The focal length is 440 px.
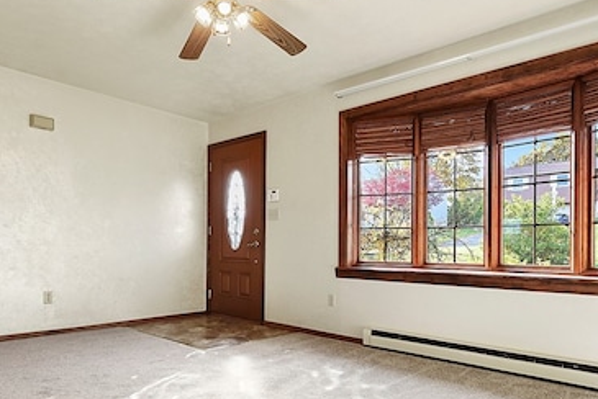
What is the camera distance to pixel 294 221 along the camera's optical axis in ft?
16.5

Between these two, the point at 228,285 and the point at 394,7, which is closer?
the point at 394,7

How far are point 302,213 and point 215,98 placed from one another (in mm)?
1710

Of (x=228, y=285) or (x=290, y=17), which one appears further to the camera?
(x=228, y=285)

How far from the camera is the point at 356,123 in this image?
470 centimetres

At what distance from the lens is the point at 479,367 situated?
11.1 feet

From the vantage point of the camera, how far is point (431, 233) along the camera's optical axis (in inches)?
164

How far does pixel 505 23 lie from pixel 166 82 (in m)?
3.21

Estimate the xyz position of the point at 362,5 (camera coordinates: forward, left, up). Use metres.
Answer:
(3.30, -0.45, 1.36)

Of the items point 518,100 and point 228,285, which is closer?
point 518,100

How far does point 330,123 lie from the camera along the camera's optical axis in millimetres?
4791

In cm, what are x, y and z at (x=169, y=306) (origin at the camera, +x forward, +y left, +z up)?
(553, 170, -142)

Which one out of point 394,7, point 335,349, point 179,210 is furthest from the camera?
point 179,210

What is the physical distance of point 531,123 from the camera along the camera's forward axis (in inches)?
145

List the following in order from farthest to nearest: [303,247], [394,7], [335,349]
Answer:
[303,247] > [335,349] > [394,7]

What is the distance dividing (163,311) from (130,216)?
1.28m

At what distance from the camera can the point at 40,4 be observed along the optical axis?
3.26 meters

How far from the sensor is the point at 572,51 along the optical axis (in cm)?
335

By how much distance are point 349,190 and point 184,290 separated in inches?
106

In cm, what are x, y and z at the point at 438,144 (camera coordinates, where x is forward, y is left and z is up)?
(418, -129, 48)

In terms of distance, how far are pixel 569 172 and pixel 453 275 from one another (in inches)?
46.1

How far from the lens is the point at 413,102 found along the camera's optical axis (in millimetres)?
4214

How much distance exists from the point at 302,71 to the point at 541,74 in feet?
6.84
